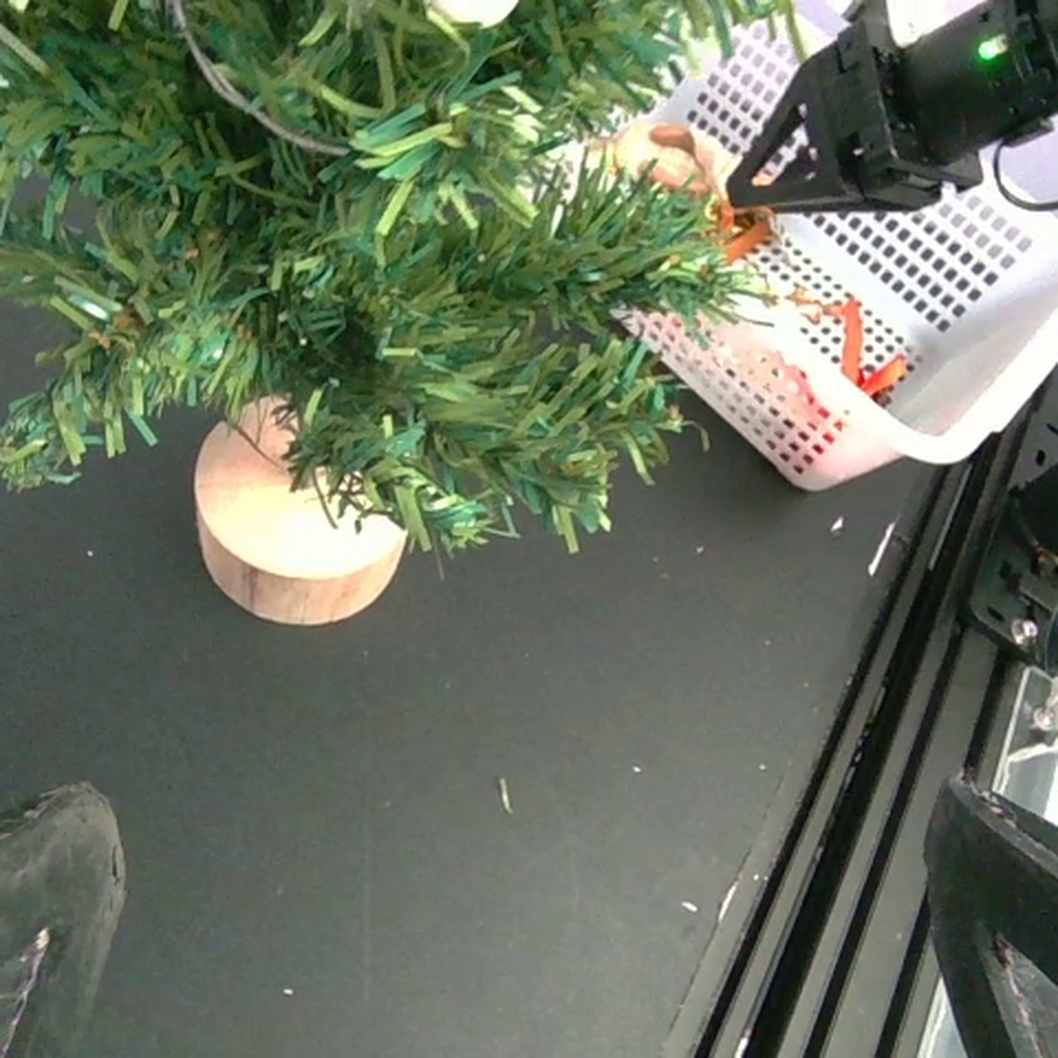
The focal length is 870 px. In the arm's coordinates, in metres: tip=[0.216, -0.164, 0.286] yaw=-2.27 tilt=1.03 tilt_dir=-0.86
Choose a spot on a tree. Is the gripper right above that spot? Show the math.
Tree: pixel (499, 395)
Spot straight below the gripper: (343, 1001)
Gap right in the picture ≈ 0.007 m
Gap up in the picture ≈ 0.117 m
Picture right, in the arm's axes = (cos(yaw), sin(yaw)) = (cos(-2.27), sin(-2.27)) = (-0.644, -0.765)
Picture up, in the arm's axes = (-sin(yaw), cos(yaw)) = (0.765, -0.644)
Move = gap right * picture right + gap up * picture up = 0.007 * (-0.644, -0.765) + 0.117 * (0.765, -0.644) = (0.085, -0.081) m
Goal = tip + move = (0.216, -0.164) + (0.085, -0.081) = (0.301, -0.245) m
Distance to move = sqrt(0.085^2 + (-0.081)^2) = 0.117 m
Lined up (within 0.02 m)? 0.117 >= 0.02, so no
